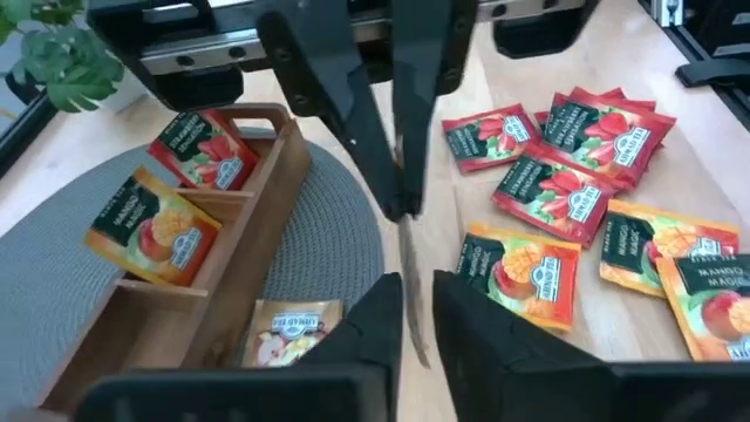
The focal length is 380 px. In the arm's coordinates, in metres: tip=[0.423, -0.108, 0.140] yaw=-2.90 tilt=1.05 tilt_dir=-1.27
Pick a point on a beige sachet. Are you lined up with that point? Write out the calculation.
Beige sachet: at (285, 332)
Going straight down, the gripper lands at: (426, 407)
Gap right in the image ≈ -0.088 m
Gap up in the image ≈ 0.047 m
Image right, in the arm's axes = (cos(yaw), sin(yaw)) = (cos(-2.90), sin(-2.90)) = (-0.971, -0.239)
Image up, in the arm's axes = (-sin(yaw), cos(yaw)) = (0.239, -0.971)
Move = gap right × image right + gap up × image up = -0.088 × (-0.971, -0.239) + 0.047 × (0.239, -0.971) = (0.097, -0.025) m
New position = tip + move = (0.423, -0.108) + (0.097, -0.025) = (0.520, -0.133) m
Length of the move = √(0.097² + (-0.025)²) = 0.100 m
Lined up (within 0.02 m)? 0.100 ≥ 0.02, so no
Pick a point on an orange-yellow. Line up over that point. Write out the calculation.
Orange-yellow: at (148, 225)
Going straight down, the gripper lands at: (426, 407)
Gap right in the image ≈ -0.184 m
Gap up in the image ≈ 0.110 m
Image right, in the arm's axes = (cos(yaw), sin(yaw)) = (cos(-2.90), sin(-2.90)) = (-0.971, -0.239)
Image up, in the arm's axes = (-sin(yaw), cos(yaw)) = (0.239, -0.971)
Move = gap right × image right + gap up × image up = -0.184 × (-0.971, -0.239) + 0.110 × (0.239, -0.971) = (0.205, -0.063) m
New position = tip + move = (0.423, -0.108) + (0.205, -0.063) = (0.628, -0.171) m
Length of the move = √(0.205² + (-0.063)²) = 0.214 m
Lined up already (within 0.02 m)? 0.214 ≥ 0.02, so no
